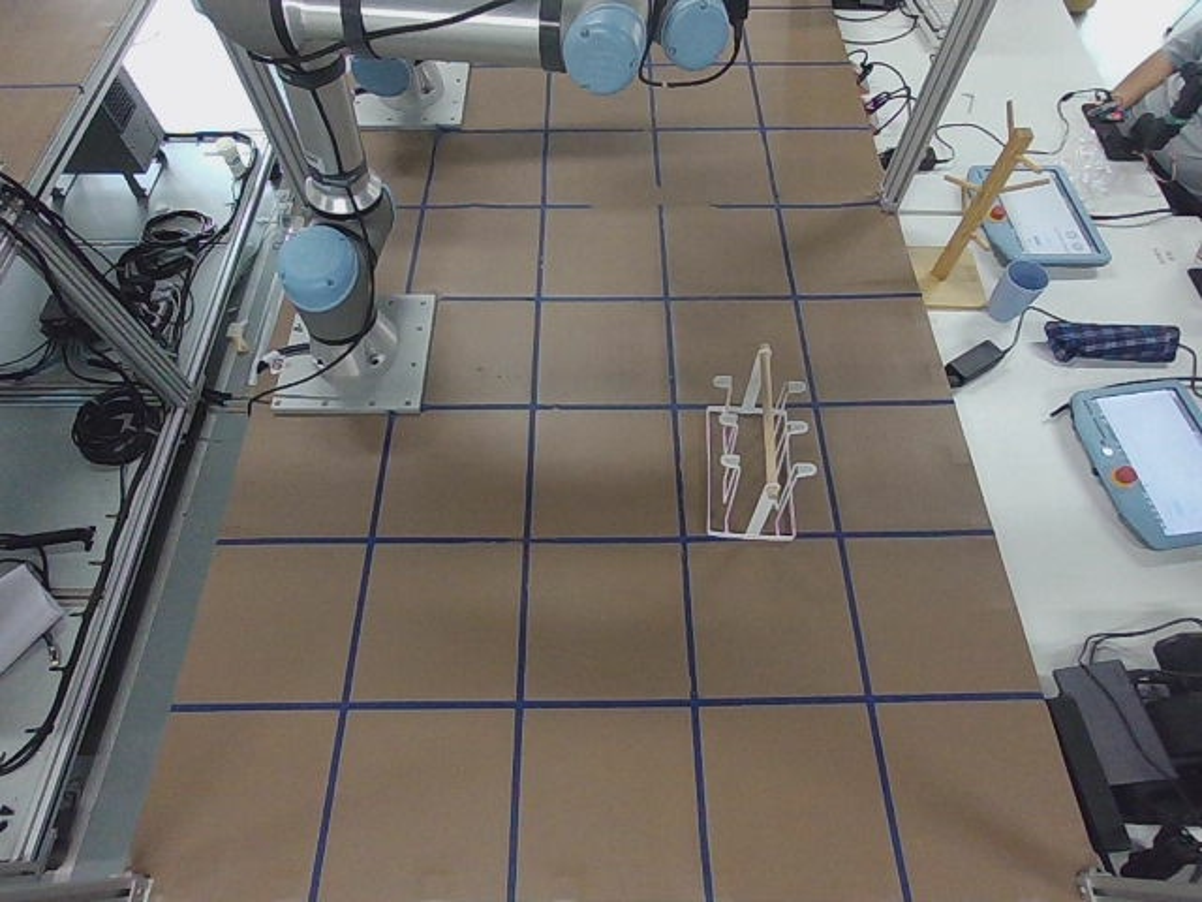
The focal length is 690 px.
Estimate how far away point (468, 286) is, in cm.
131.5
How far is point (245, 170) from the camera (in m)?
2.436
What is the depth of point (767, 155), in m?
1.498
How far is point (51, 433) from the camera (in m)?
1.913
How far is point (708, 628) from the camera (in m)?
0.998
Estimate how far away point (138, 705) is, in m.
1.709
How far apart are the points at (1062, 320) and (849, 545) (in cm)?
69.1
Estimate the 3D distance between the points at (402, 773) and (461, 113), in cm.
133.8
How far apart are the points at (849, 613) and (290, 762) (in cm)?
79.3
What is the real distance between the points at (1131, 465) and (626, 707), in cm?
93.6
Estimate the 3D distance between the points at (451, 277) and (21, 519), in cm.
139.4
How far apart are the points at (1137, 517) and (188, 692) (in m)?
1.462
